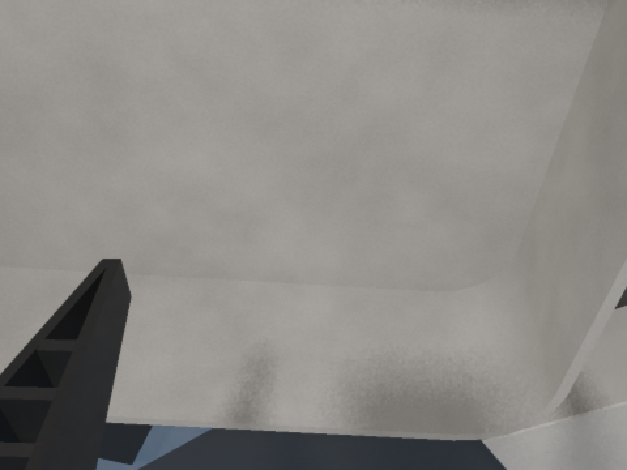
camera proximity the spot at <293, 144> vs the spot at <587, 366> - The spot at <293, 144>
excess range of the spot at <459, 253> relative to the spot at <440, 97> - 4.8 cm
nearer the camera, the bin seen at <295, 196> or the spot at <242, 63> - The spot at <242, 63>
